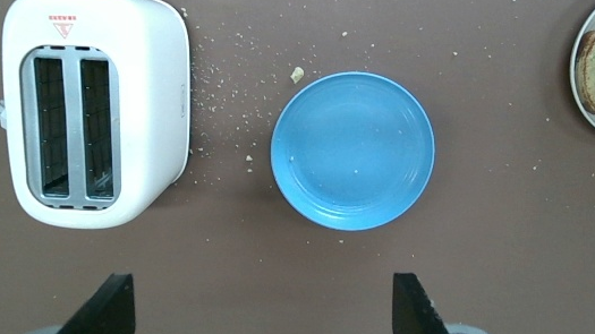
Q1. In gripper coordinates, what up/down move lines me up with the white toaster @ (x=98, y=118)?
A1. It's 4cm up in the gripper's frame.

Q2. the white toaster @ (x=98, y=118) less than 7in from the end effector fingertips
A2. no

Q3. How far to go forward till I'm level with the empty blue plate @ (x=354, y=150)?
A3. About 39cm, forward only.

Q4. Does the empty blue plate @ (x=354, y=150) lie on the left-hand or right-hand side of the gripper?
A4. My answer: right.

